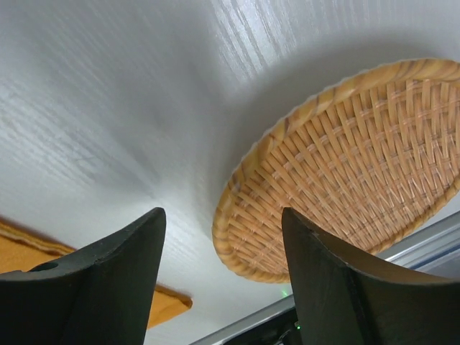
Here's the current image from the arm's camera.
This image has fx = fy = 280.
Assuming grippers parked at each side edge of the image and the closer one picks things up, will the left gripper pick up the round woven disc at column 363, row 158?
No.

Suppose two copies of the orange cloth at column 24, row 251 slid sideways at the same speed in opposite directions. Which way, right or left, is the one that exits the photo last going?
Right.

